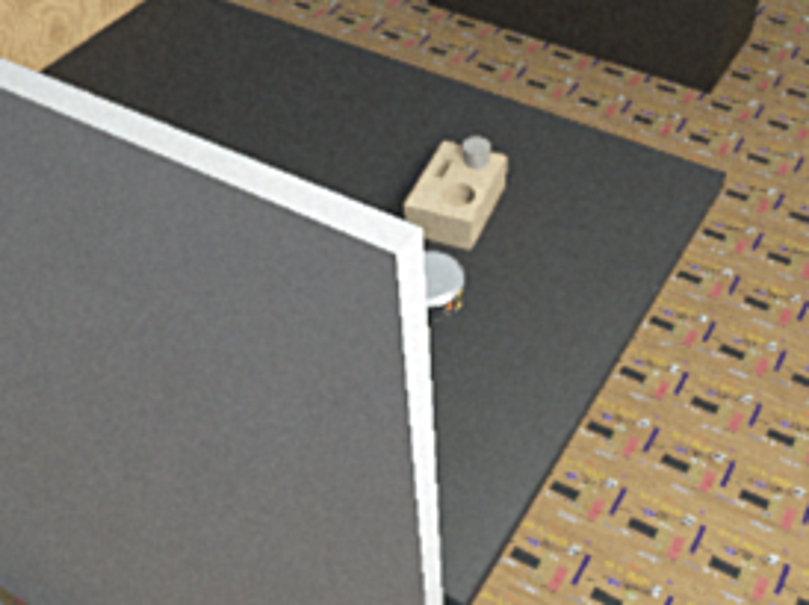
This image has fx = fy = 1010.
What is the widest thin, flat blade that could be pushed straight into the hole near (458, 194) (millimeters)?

43

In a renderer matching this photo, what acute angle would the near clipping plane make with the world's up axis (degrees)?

48

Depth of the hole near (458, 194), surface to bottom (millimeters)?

29

